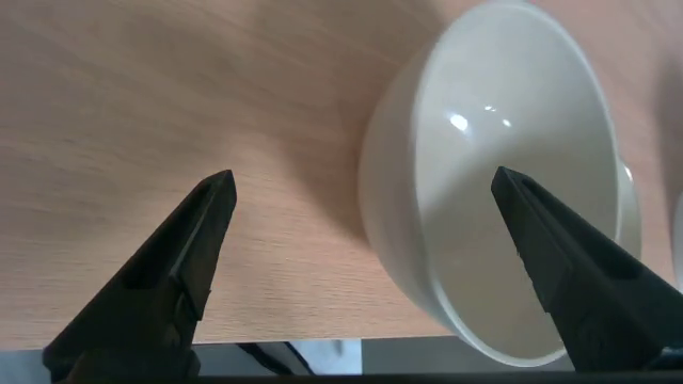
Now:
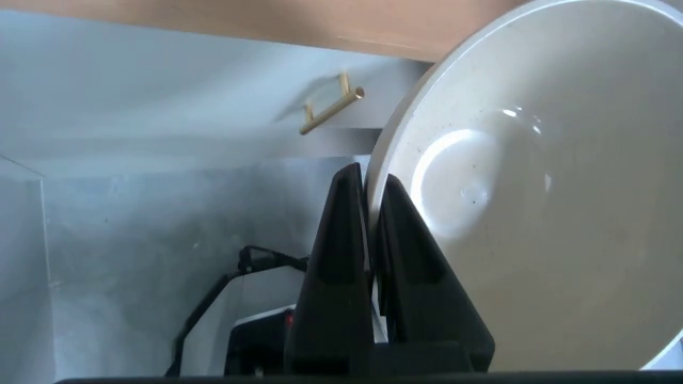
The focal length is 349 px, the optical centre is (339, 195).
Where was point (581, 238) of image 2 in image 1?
out of view
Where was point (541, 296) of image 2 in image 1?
out of view
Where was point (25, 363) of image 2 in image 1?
out of view
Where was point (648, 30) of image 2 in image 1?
out of view
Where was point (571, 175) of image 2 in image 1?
out of view
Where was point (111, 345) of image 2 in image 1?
out of view
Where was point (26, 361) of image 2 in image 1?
out of view
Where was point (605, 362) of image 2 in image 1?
out of view
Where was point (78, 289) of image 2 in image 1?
out of view
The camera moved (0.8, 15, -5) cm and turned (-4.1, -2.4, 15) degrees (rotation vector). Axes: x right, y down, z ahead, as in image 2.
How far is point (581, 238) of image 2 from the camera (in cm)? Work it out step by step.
Match in image 1: out of view, so can't triangulate
Depth: about 15.4 cm
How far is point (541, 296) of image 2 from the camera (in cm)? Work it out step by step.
Match in image 1: out of view, so can't triangulate
Depth: about 15.3 cm
